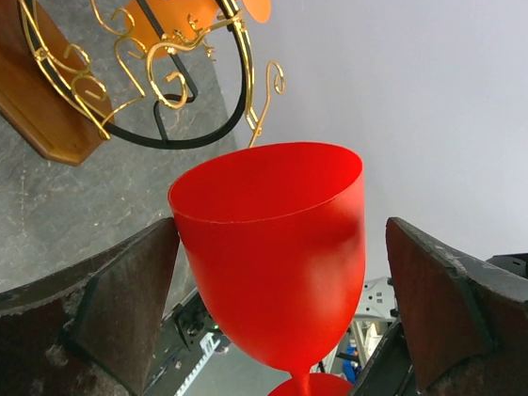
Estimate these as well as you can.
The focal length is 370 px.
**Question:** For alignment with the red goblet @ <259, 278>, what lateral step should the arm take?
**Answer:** Left: 0.007 metres

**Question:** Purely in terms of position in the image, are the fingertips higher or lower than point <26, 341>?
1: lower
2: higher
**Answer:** 2

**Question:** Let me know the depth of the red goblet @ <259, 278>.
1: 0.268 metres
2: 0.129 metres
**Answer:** 2

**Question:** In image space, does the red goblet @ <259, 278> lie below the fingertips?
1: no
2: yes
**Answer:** 2

